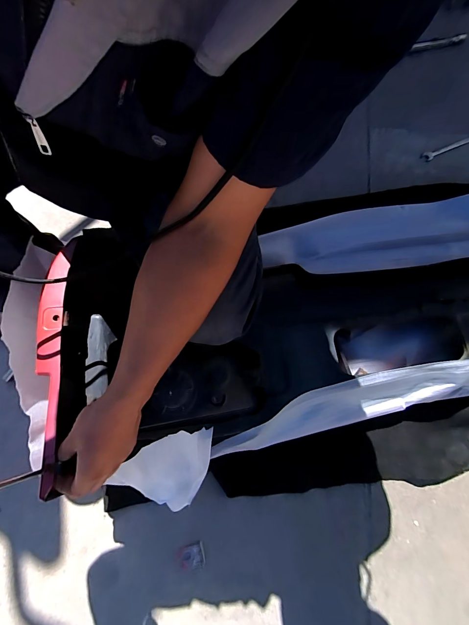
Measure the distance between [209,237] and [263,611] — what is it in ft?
2.08

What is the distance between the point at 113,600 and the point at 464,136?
1.28m

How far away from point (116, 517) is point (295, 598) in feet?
1.13

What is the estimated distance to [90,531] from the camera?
55.5 cm

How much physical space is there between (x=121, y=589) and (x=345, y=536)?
40.4 cm

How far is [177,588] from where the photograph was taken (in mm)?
529

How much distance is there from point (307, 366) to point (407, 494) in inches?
11.88

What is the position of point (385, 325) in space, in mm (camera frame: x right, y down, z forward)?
(320, 28, 643)

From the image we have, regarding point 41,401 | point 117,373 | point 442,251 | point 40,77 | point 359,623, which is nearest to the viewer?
point 40,77

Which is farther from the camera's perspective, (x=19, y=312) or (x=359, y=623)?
(x=359, y=623)

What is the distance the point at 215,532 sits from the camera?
54.8 centimetres

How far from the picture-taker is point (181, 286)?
0.30 m

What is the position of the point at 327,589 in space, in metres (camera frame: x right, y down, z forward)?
(0.159, 0.475, 0.519)

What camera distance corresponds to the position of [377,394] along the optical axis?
1.835 feet

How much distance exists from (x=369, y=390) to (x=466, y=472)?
0.24m

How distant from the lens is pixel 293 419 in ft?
1.80

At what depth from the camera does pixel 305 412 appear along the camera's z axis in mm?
554

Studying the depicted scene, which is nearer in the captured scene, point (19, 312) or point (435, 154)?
point (19, 312)

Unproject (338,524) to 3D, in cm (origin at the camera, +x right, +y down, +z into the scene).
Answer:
(18.5, 37.7, 53.7)

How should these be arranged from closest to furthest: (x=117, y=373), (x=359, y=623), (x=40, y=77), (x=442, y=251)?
(x=40, y=77), (x=117, y=373), (x=359, y=623), (x=442, y=251)

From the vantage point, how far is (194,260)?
290 millimetres

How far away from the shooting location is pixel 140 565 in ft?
1.76

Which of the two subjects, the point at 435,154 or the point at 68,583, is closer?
the point at 68,583
